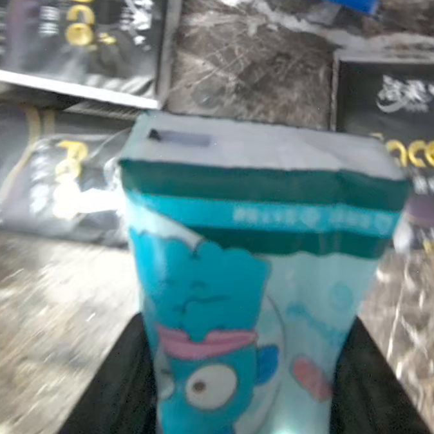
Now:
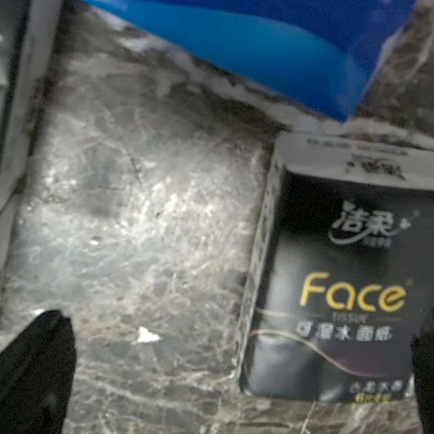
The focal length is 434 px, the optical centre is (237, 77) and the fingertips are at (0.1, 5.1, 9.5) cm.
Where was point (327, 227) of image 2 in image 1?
[375, 98]
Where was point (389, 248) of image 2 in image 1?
[427, 113]
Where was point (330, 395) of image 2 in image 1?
[402, 241]
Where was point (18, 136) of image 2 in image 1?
[167, 61]
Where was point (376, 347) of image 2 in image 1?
[432, 199]
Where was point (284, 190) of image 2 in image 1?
[340, 74]
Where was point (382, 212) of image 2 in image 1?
[414, 81]
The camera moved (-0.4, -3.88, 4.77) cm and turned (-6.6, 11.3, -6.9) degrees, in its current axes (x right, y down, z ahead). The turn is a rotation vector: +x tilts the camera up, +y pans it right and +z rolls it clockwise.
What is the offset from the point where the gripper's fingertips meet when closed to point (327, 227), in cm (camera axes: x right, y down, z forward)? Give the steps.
In image 1: (375, 98)
Lens distortion: small
Corrected for the turn = (375, 98) rotated by (6.6, -11.3, 6.9) degrees = (285, 59)
Disparity in y = 59 - 227 = -168 px
Pixels from centre = 59 - 77 = -18 px
Depth = (focal length * move down - pixels from centre * move ahead) / disparity = (434 * (-3.88) - (-18) * 4.77) / (-168) = (-1683.92 - (-85.86)) / (-168) = -1598.06 / (-168) = 9.5 cm
Right of the camera: about 2.0 cm
Down from the camera: about 3.0 cm
From the fingertips = (right, down, depth) - fingertips = (2.0, 3.0, 9.5) - (0.1, 5.1, 9.5) = (1.9, -2.1, 0.0) cm
Would closing now pinch that exact spot? no
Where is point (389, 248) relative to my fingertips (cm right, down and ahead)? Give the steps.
In image 1: (427, 113)
Lens distortion: small
Corrected for the turn = (427, 113) rotated by (6.6, -11.3, 6.9) degrees = (329, 78)
Disparity in y = 78 - 248 = -170 px
Pixels from centre = 78 - 77 = 1 px
Depth = (focal length * move down - pixels from centre * move ahead) / disparity = (434 * (-3.88) - 1 * 4.77) / (-170) = (-1683.92 - 4.77) / (-170) = -1688.69 / (-170) = 9.9 cm
Right of the camera: about 3.5 cm
Down from the camera: about 3.6 cm
From the fingertips = (right, down, depth) - fingertips = (3.5, 3.6, 9.9) - (0.1, 5.1, 9.5) = (3.4, -1.5, 0.4) cm
Would closing now pinch that exact spot? maybe
